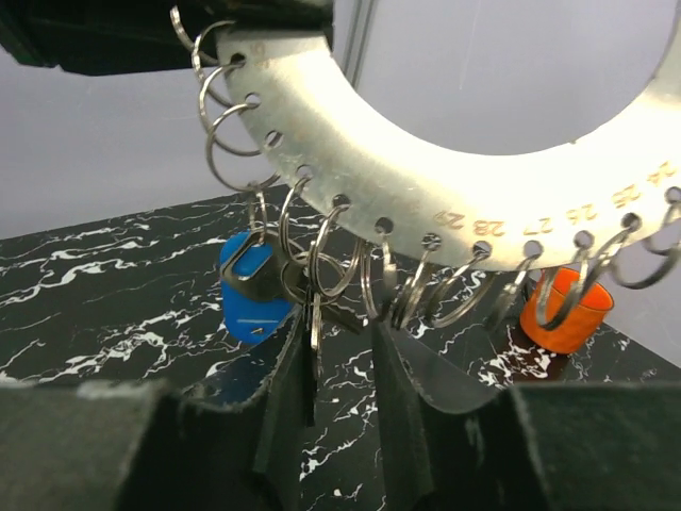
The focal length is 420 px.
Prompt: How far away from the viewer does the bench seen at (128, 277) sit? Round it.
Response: 19 inches

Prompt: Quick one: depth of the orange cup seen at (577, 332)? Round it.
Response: 20 inches

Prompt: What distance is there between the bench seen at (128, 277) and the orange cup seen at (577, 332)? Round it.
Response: 22 inches

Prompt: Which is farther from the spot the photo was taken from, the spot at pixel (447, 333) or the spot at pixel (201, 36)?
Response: the spot at pixel (447, 333)

